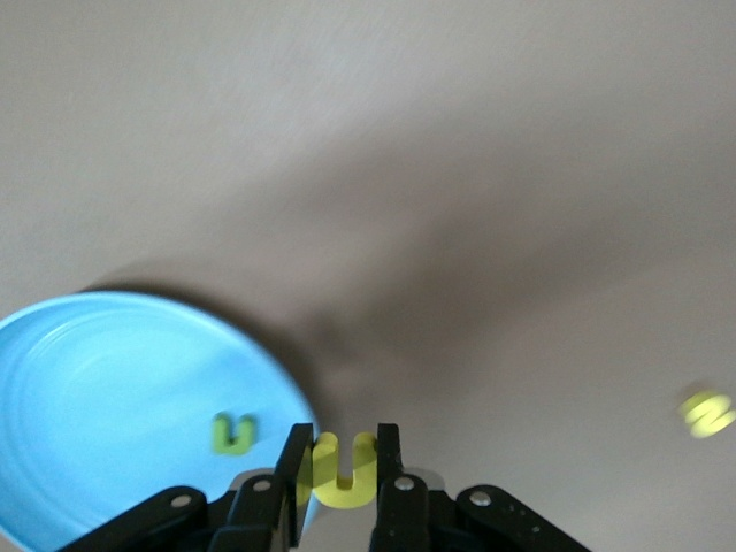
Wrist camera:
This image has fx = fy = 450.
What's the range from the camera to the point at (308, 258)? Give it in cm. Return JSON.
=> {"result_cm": 23.1}
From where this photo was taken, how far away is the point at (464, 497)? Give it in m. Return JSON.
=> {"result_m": 0.111}
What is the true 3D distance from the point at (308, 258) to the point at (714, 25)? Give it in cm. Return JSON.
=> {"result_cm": 21.4}
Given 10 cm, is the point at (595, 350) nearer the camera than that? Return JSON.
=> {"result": false}
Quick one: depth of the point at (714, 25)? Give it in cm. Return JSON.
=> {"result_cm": 19.8}
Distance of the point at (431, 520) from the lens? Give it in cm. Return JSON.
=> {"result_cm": 10.8}
